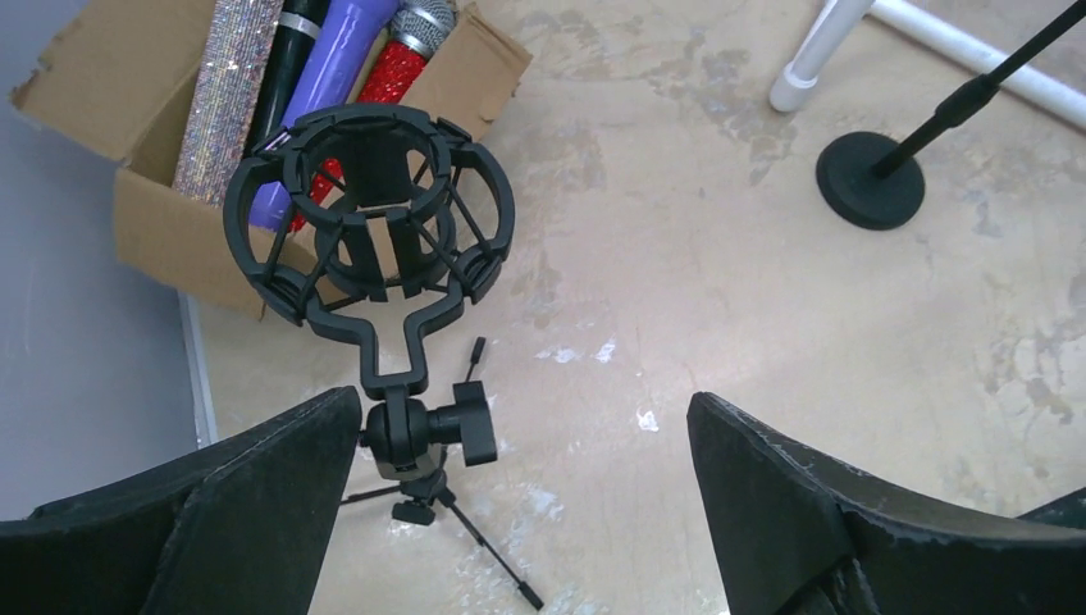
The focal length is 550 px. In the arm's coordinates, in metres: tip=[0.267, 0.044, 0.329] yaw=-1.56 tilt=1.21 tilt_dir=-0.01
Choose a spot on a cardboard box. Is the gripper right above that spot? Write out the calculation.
Cardboard box: at (106, 90)
Going straight down, the gripper lands at: (515, 482)
Offset right in the image ≈ -0.276 m
Offset up in the image ≈ 0.233 m
Image right, in the arm's axes = (cos(yaw), sin(yaw)) = (cos(-1.56), sin(-1.56)) = (0.011, -1.000)
Image up, in the arm's axes = (-sin(yaw), cos(yaw)) = (1.000, 0.011)
Move = offset right × image right + offset up × image up = -0.276 × (0.011, -1.000) + 0.233 × (1.000, 0.011) = (0.230, 0.279) m
New position = tip + move = (0.267, 0.044) + (0.230, 0.279) = (0.497, 0.323) m
Length of the move = √(0.230² + 0.279²) = 0.362 m
Lined up (within 0.02 m)? 0.362 ≥ 0.02, so no
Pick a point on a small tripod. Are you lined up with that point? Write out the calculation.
Small tripod: at (409, 515)
Going straight down, the gripper lands at: (515, 482)
Offset right in the image ≈ -0.076 m
Offset up in the image ≈ -0.026 m
Image right, in the arm's axes = (cos(yaw), sin(yaw)) = (cos(-1.56), sin(-1.56)) = (0.011, -1.000)
Image up, in the arm's axes = (-sin(yaw), cos(yaw)) = (1.000, 0.011)
Move = offset right × image right + offset up × image up = -0.076 × (0.011, -1.000) + (-0.026) × (1.000, 0.011) = (-0.027, 0.076) m
New position = tip + move = (0.267, 0.044) + (-0.027, 0.076) = (0.240, 0.120) m
Length of the move = √((-0.027)² + 0.076²) = 0.081 m
Lined up (within 0.02 m)? 0.081 ≥ 0.02, so no
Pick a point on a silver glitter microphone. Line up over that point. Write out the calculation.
Silver glitter microphone: at (420, 37)
Going straight down, the gripper lands at: (515, 482)
Offset right in the image ≈ -0.081 m
Offset up in the image ≈ 0.312 m
Image right, in the arm's axes = (cos(yaw), sin(yaw)) = (cos(-1.56), sin(-1.56)) = (0.011, -1.000)
Image up, in the arm's axes = (-sin(yaw), cos(yaw)) = (1.000, 0.011)
Move = offset right × image right + offset up × image up = -0.081 × (0.011, -1.000) + 0.312 × (1.000, 0.011) = (0.311, 0.084) m
New position = tip + move = (0.267, 0.044) + (0.311, 0.084) = (0.578, 0.128) m
Length of the move = √(0.311² + 0.084²) = 0.322 m
Lined up before the move (within 0.02 m)? 0.322 ≥ 0.02, so no
